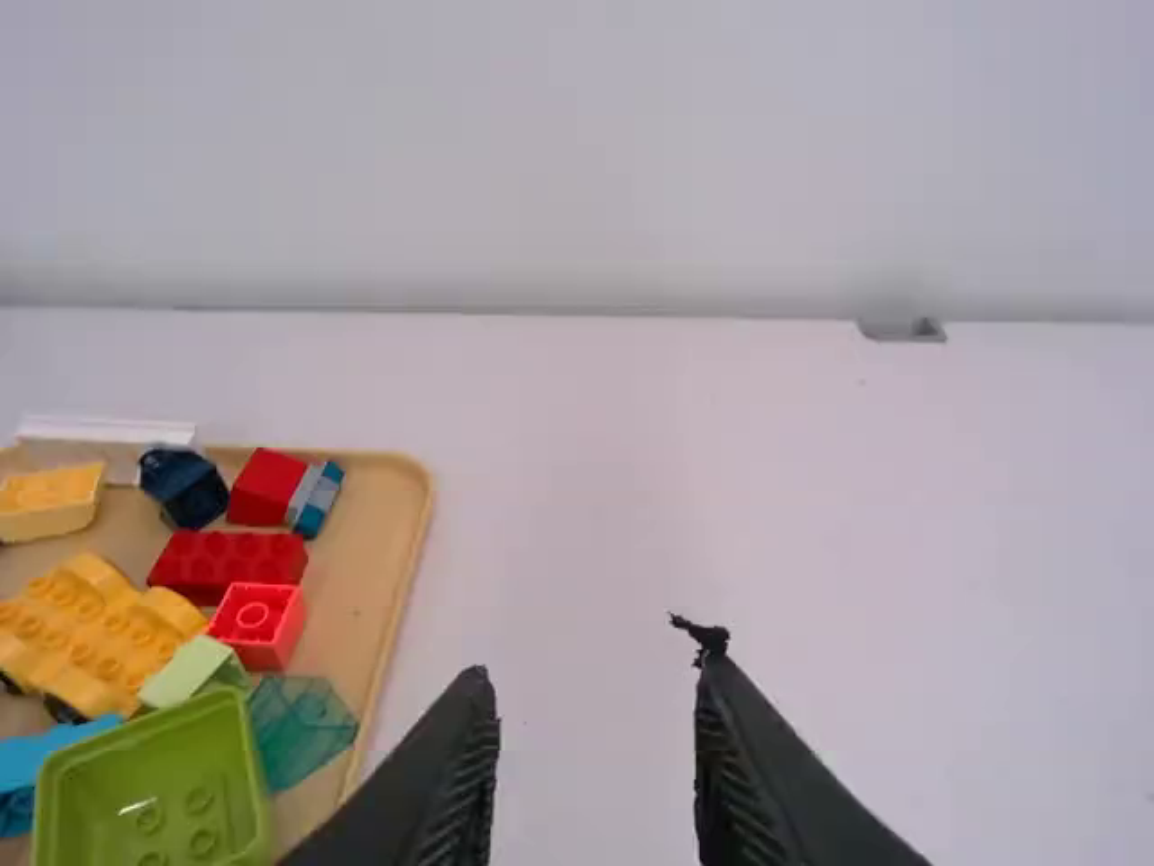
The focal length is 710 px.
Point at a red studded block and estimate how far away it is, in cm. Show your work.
Location: (271, 477)
Opposite edges: (236, 477), (289, 500)
Apparent size = sqrt((289 - 236)**2 + (500 - 477)**2) = 58 px
Real size ~ 3.0 cm
Distance from the camera = focal length * real size / apparent size = 710 * 3.0 / 58 = 36.7 cm
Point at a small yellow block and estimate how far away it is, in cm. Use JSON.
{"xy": [42, 504], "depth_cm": 36.0}
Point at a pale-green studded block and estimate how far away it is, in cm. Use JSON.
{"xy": [202, 666], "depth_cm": 28.0}
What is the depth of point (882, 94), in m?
0.481
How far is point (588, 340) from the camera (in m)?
0.536
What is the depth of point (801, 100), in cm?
48.4
